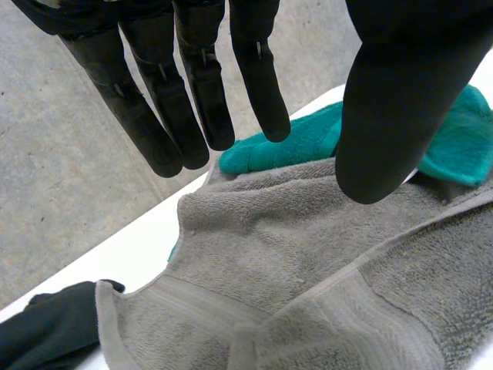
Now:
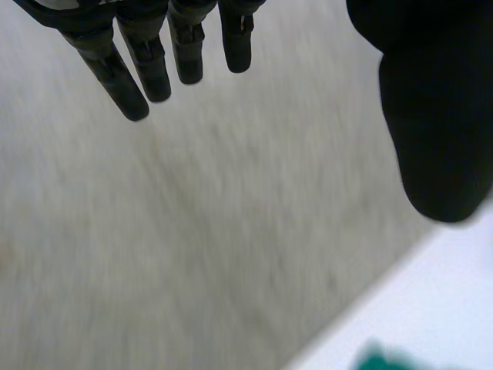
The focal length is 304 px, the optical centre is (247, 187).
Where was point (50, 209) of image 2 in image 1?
out of view
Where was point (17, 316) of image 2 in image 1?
out of view
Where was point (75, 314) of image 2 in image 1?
out of view
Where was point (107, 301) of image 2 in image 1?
[5, 124]
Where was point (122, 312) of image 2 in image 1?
[22, 135]
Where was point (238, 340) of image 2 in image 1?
[135, 168]
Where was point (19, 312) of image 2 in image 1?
out of view
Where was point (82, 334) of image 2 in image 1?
out of view
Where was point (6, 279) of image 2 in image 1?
out of view
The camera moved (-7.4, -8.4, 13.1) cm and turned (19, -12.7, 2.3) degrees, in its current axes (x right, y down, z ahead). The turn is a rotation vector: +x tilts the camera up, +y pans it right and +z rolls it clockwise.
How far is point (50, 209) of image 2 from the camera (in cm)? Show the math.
Match in image 1: out of view, so can't triangulate
Depth ~ 46.9 cm
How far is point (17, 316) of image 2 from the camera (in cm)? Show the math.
Match in image 1: out of view, so can't triangulate
Depth ~ 42.2 cm
